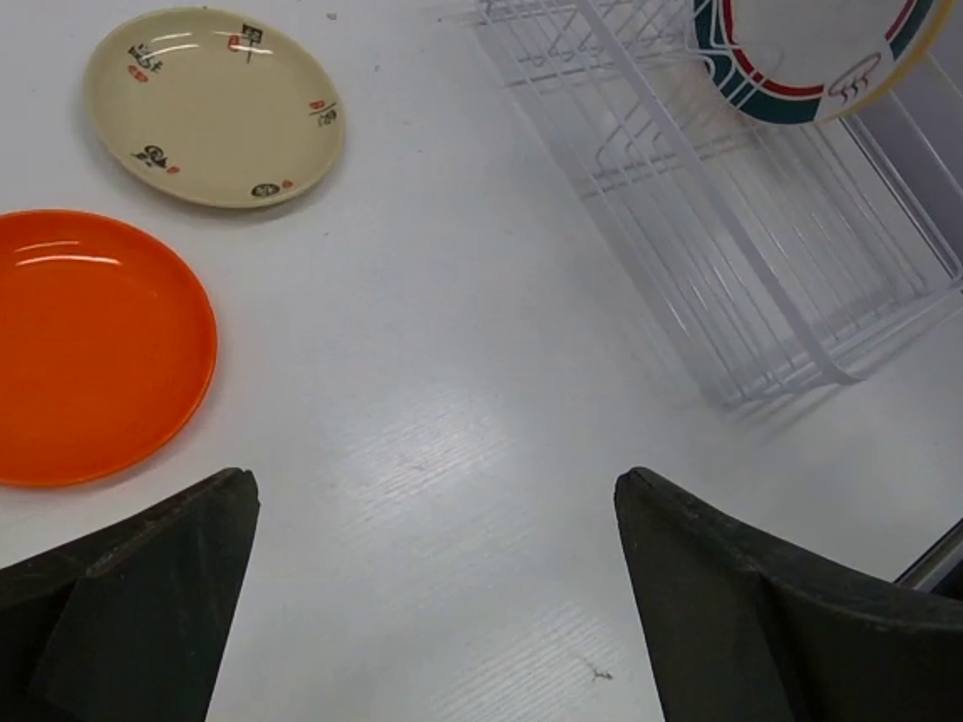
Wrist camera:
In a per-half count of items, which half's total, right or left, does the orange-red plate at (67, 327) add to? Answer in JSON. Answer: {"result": "left"}
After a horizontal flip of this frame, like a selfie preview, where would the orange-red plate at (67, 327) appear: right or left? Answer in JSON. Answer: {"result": "right"}
